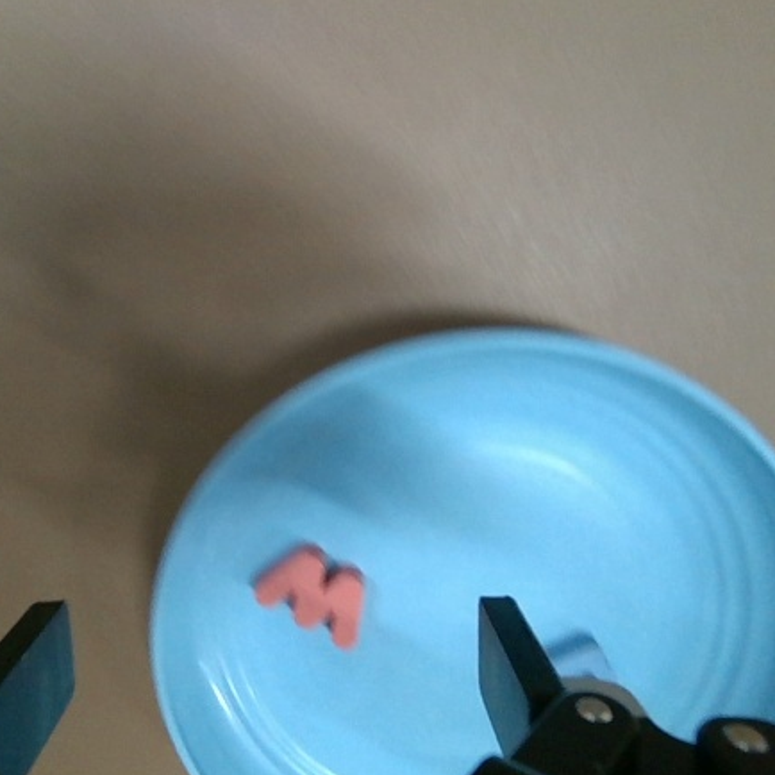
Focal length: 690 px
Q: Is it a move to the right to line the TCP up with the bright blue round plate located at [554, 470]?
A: yes
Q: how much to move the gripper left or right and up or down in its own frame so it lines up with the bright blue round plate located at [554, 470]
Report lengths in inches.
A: It's 3.2 inches right and 0.8 inches up in the gripper's frame.
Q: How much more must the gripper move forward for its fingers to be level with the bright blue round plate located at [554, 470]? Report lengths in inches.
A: 1.7 inches or so.
